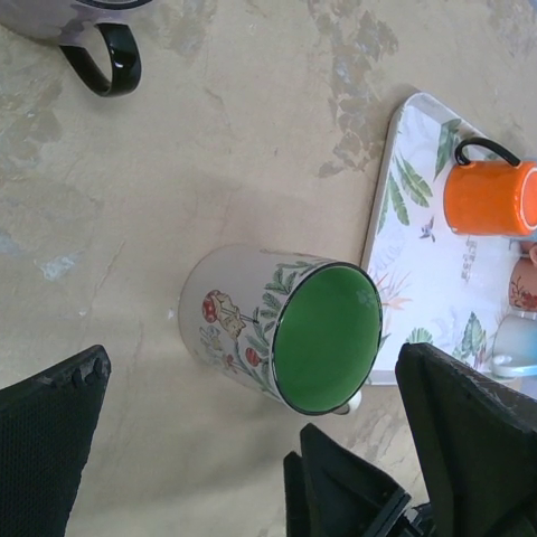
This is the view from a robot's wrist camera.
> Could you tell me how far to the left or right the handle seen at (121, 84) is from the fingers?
left 7.4 cm
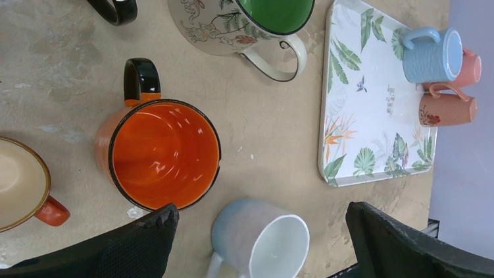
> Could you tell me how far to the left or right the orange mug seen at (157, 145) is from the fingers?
left 12.0 cm
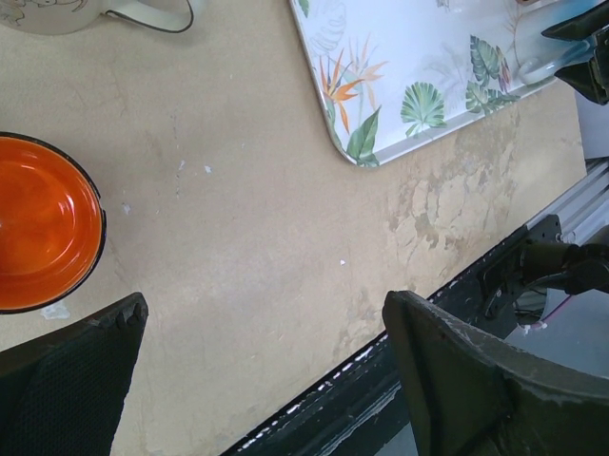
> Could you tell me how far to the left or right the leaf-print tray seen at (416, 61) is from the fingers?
right 14.1 cm
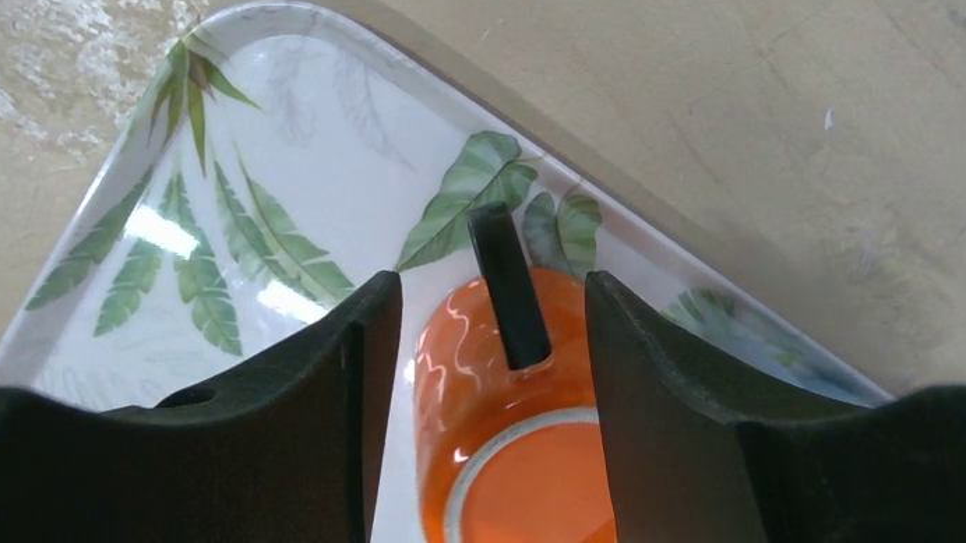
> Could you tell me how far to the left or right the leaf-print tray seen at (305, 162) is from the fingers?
left 6.9 cm
